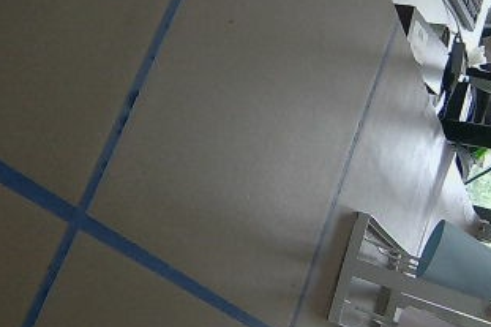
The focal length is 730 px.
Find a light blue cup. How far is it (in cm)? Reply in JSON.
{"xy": [460, 263], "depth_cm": 81.0}
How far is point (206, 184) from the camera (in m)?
0.566
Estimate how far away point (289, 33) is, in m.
0.648
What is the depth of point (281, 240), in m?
0.700
